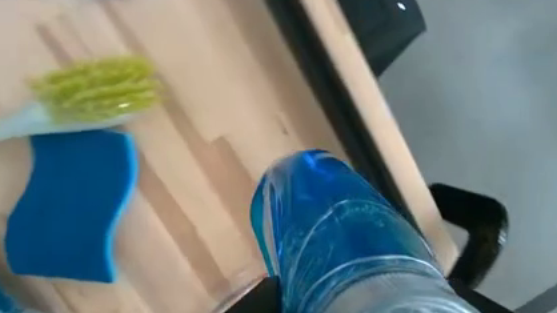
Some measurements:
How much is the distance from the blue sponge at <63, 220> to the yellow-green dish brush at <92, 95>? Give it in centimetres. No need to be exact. 8
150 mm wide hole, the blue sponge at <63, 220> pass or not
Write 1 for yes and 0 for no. 1
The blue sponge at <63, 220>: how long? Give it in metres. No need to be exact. 0.10
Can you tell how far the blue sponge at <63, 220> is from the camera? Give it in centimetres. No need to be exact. 29
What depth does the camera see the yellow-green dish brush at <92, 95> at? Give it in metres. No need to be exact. 0.28
